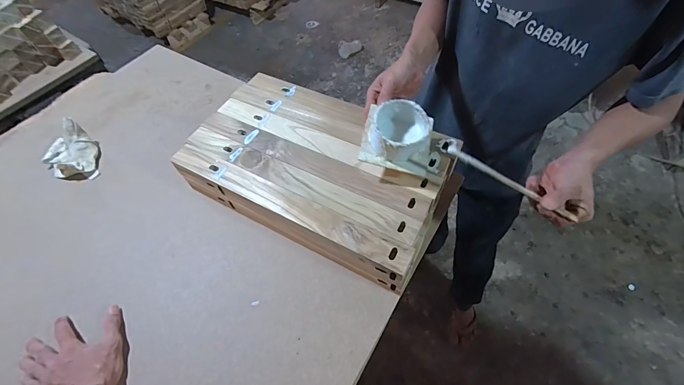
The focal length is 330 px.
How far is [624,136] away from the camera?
1.629ft

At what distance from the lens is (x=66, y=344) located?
488 millimetres

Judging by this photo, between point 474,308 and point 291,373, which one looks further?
point 474,308

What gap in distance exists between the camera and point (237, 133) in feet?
2.023

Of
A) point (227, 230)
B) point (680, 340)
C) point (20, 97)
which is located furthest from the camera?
point (680, 340)

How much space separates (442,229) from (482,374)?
0.551m

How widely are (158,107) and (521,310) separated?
1488 mm

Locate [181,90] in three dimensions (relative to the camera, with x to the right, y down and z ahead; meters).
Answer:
(-0.403, -0.258, 0.828)

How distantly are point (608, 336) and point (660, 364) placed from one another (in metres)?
0.182

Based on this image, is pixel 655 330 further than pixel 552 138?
No

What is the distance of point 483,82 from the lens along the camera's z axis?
61.3cm

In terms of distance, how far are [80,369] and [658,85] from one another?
917 mm

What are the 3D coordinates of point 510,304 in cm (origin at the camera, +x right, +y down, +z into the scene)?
(70.3, 46.8, 137.4)

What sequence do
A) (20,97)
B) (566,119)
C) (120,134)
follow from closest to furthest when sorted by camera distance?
1. (120,134)
2. (20,97)
3. (566,119)

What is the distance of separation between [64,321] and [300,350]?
0.378m

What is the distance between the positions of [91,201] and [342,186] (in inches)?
20.55

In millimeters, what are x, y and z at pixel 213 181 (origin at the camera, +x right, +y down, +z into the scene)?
(-221, -19, 565)

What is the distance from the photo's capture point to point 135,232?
0.627m

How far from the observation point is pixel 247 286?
0.548 m

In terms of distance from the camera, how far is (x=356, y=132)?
0.598 meters

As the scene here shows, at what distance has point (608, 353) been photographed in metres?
1.288

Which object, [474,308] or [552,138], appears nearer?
[474,308]

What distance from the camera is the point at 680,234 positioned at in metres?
1.497
